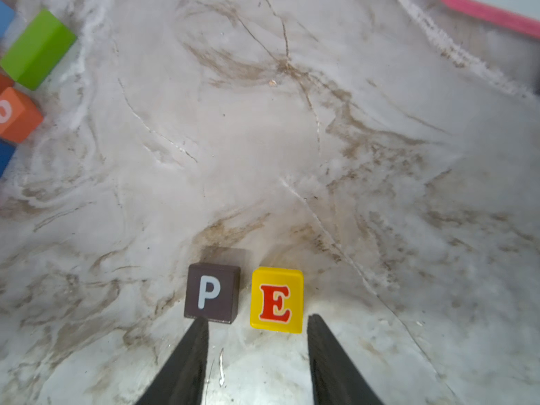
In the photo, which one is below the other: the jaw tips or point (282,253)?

the jaw tips

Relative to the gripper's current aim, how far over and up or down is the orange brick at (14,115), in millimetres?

left: 195, up: 59

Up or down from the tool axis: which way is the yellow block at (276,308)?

down

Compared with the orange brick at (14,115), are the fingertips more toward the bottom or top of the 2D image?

bottom

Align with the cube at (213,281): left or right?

left

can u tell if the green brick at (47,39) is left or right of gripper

left

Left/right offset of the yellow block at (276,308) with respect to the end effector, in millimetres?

right: 9

